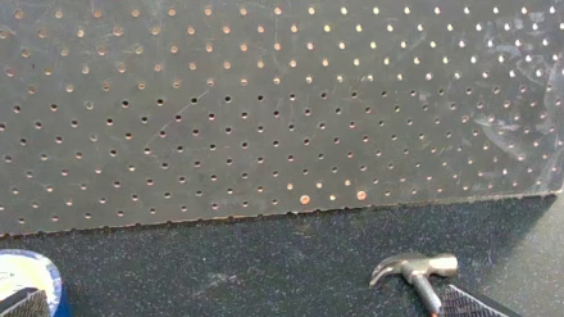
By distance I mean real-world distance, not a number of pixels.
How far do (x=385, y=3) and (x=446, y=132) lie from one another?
125mm

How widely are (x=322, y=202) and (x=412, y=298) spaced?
0.11 m

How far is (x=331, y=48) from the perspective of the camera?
1.068 feet

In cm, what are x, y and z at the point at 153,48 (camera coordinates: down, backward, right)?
(-7.9, -29.4, -9.2)

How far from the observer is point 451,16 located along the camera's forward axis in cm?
34.3

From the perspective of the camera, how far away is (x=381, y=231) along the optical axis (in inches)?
14.20

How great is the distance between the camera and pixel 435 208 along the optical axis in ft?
1.29

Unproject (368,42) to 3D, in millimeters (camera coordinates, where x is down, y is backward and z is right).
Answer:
(-89, -332, 66)

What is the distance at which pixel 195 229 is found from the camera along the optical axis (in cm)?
34.5

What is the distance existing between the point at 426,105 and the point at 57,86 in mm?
290

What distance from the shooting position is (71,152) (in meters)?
0.30

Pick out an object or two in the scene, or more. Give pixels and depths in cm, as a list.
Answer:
- pegboard (223, 84): 31.5 cm

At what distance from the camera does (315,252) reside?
1.089 ft

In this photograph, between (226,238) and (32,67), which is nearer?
(32,67)

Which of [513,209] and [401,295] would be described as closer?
[401,295]

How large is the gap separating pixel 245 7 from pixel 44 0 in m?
0.14

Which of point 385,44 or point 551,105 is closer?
point 385,44

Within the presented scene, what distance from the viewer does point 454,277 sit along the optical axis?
0.32 m
